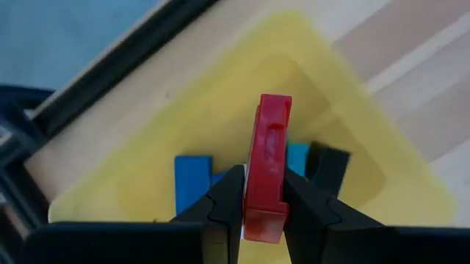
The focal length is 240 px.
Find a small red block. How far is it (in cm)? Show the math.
Pixel: (267, 139)
Endpoints: (265, 242), (269, 94)
Size in pixels = sqrt((269 - 265)^2 + (242 - 94)^2) = 148 px
Real size: about 5.6 cm
Depth = focal length * real size / size in pixels = 240 * 5.6 / 148 = 9.1 cm
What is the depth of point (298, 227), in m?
0.074
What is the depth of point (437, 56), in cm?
20.8
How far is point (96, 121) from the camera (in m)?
0.252
